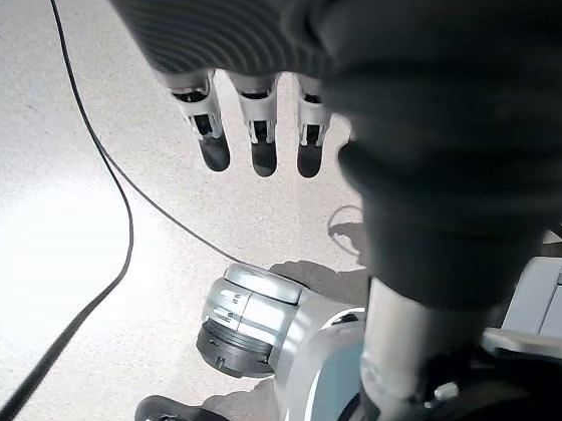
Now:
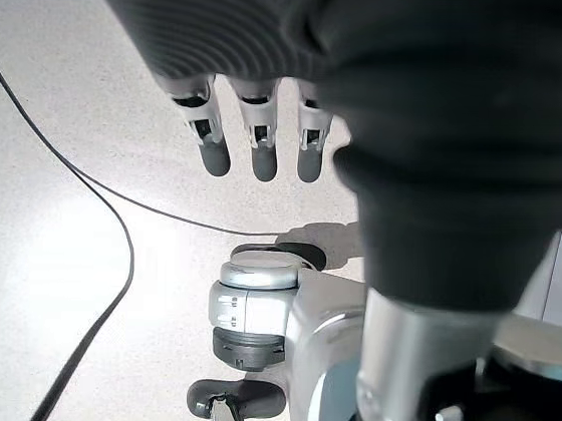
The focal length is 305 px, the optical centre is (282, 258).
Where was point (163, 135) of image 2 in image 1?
[197, 146]
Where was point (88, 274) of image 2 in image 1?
[80, 253]
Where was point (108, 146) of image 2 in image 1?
[143, 141]
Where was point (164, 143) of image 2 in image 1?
[195, 153]
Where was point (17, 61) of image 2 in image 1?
[85, 43]
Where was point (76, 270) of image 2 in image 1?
[69, 246]
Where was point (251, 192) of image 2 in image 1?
[262, 220]
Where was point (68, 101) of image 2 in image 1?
[120, 91]
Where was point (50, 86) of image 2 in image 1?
[108, 73]
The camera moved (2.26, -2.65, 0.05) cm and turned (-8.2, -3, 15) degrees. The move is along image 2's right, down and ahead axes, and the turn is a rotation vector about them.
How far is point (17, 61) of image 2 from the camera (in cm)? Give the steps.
Match in image 1: (85, 43)
Lens distortion: small
With the camera's turn undone = (85, 43) rotated by (8.2, 3, -15) degrees = (31, 45)
Shift in y = 45 - 61 = -16 px
Pixels from centre = 45 - 258 = -213 px
Depth = (focal length * move down - pixels from centre * move ahead) / shift = (305 * (-2.65) - (-213) * 0.05) / (-16) = (-808.25 - (-10.65)) / (-16) = -797.6 / (-16) = 49.9 cm
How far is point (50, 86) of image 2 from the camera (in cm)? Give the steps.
Match in image 1: (108, 73)
Lens distortion: small
With the camera's turn undone = (108, 73) rotated by (8.2, 3, -15) degrees = (64, 70)
Shift in y = 70 - 86 = -16 px
Pixels from centre = 70 - 258 = -188 px
Depth = (focal length * move down - pixels from centre * move ahead) / shift = (305 * (-2.65) - (-188) * 0.05) / (-16) = (-808.25 - (-9.4)) / (-16) = -798.85 / (-16) = 49.9 cm
